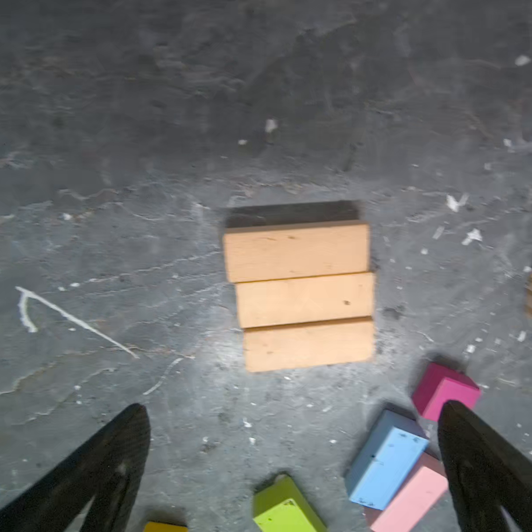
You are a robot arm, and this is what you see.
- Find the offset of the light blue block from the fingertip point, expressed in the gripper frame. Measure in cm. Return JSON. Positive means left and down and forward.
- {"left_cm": -6.8, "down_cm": 10.2, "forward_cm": 5.9}
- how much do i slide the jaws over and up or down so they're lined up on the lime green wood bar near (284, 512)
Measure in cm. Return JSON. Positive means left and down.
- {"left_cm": 0.5, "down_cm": 14.5}
